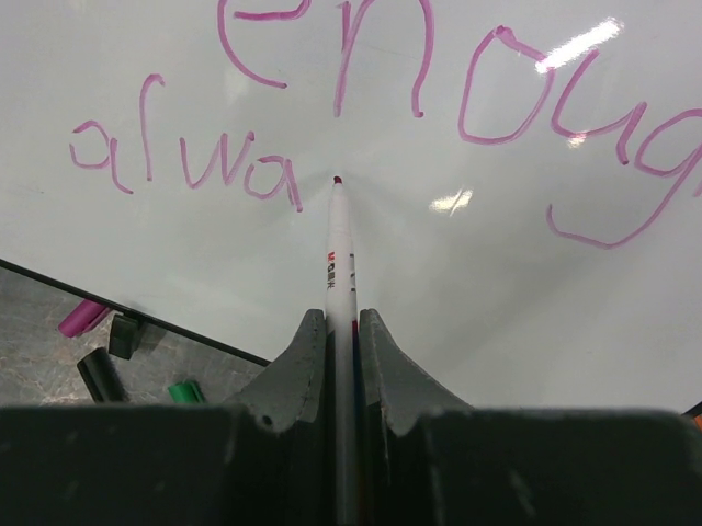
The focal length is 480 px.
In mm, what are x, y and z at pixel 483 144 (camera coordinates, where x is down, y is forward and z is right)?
(-45, 180, 50)

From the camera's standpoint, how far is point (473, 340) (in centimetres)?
24.0

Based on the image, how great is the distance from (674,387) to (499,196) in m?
0.14

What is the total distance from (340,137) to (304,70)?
28 millimetres

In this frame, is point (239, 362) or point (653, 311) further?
point (239, 362)

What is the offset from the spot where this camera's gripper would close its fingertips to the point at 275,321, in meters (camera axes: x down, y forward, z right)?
(0.014, 0.107, -0.039)

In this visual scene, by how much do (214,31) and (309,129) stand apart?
0.160 feet

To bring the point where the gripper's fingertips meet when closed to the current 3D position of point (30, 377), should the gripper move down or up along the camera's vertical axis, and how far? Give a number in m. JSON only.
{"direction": "down", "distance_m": 0.051}

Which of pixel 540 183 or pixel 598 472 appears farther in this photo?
pixel 540 183

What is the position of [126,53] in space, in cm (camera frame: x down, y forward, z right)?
(-8.1, 18.2, -8.7)

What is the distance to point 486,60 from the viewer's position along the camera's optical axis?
16.2 centimetres

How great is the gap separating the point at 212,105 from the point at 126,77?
0.04m

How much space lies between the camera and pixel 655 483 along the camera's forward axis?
0.03 metres

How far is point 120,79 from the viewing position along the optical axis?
18.9 centimetres

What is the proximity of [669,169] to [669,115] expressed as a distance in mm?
21

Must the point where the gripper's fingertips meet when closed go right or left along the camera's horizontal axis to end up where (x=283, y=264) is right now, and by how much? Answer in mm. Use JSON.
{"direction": "left", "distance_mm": 32}

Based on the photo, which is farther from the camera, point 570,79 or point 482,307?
point 482,307

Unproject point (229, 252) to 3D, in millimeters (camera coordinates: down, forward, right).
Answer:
(-5, 233, -60)

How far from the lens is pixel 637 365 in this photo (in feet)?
0.76

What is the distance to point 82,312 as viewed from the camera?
282 millimetres

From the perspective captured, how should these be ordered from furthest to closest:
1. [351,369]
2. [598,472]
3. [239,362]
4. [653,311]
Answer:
[239,362] → [653,311] → [351,369] → [598,472]

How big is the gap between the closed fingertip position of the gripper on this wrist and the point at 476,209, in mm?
82

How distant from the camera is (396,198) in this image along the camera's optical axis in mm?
200

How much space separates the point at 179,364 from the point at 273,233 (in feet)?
0.42

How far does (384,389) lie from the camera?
0.277 feet

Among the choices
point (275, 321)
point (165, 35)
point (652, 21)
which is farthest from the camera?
point (275, 321)

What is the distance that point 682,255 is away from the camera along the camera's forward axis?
0.635 ft
